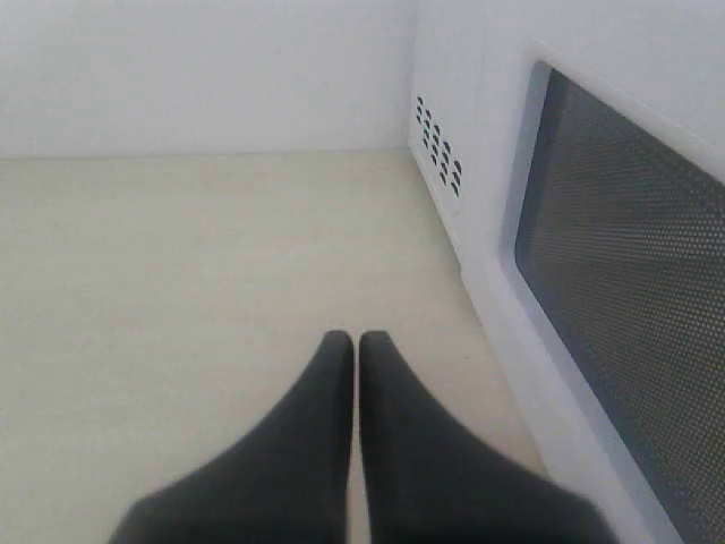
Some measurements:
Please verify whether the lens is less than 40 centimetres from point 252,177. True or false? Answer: False.
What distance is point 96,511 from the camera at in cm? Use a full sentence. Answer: Point 96,511 lies at roughly 28.7 centimetres from the camera.
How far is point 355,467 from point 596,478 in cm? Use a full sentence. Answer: The segment joining point 355,467 and point 596,478 has a length of 19.8 centimetres.
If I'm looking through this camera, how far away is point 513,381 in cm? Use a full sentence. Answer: Point 513,381 is at a depth of 35.6 centimetres.
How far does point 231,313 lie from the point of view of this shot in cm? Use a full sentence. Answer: Looking through the camera, point 231,313 is about 42.1 centimetres away.
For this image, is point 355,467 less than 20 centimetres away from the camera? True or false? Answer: True.
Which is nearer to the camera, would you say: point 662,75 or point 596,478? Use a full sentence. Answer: Of point 662,75 and point 596,478, nearest the camera position is point 662,75.
